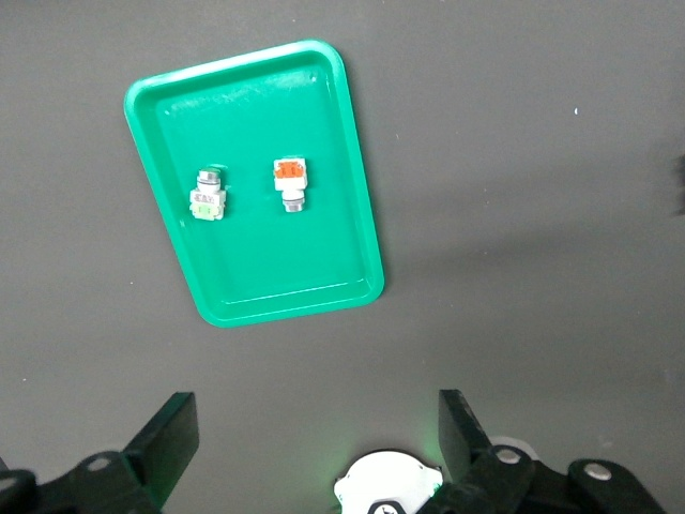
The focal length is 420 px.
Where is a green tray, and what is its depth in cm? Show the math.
Pixel: (264, 262)
Edge pixels: (227, 58), (288, 317)
Size in the image = √((288 − 227)² + (317 − 58)²) = 266 px
True size ≈ 33.0 cm
Distance from the camera = focal length × true size ÷ size in the image = 420 × 33.0 ÷ 266 = 52.1 cm
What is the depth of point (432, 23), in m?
0.463
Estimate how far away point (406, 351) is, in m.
0.624
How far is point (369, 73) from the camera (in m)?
0.485
